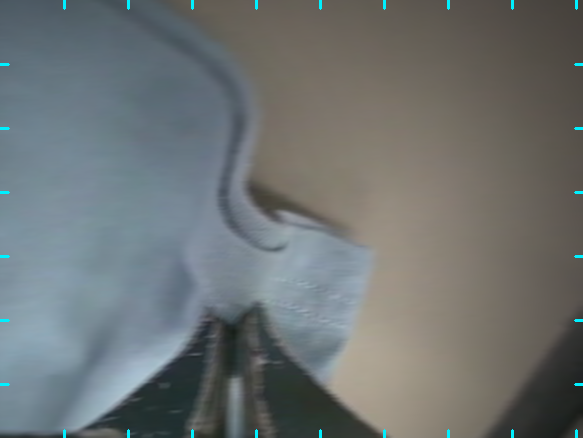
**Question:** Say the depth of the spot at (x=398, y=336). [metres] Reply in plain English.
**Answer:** The spot at (x=398, y=336) is at a depth of 0.185 m.

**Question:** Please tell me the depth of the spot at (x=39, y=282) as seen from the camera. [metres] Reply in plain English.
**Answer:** The camera's distance to the spot at (x=39, y=282) comes out to 0.170 m.

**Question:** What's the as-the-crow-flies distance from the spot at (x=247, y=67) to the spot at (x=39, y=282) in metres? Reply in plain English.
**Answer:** A string stretched from the spot at (x=247, y=67) to the spot at (x=39, y=282) would measure 0.082 m.

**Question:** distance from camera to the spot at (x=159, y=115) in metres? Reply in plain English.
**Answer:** The camera sees the spot at (x=159, y=115) at a depth of 0.152 m.

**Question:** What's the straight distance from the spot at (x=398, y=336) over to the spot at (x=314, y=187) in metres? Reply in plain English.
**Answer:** From the spot at (x=398, y=336) to the spot at (x=314, y=187) it is 0.053 m.

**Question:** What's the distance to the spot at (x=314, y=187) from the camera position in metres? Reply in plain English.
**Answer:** Measured from the camera, the spot at (x=314, y=187) is 0.165 m away.

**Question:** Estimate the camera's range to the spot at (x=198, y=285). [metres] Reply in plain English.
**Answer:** The camera is separated from the spot at (x=198, y=285) by 0.158 m.

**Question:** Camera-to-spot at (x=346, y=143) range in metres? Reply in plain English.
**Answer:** Along the camera's viewing axis, the spot at (x=346, y=143) is 0.161 m out.

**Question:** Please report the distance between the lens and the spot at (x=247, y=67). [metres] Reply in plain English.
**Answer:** Seen from the camera, the spot at (x=247, y=67) lies at a depth of 0.152 m.

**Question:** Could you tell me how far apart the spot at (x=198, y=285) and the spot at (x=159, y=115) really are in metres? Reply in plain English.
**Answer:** A straight line from the spot at (x=198, y=285) to the spot at (x=159, y=115) would be 0.043 m long.

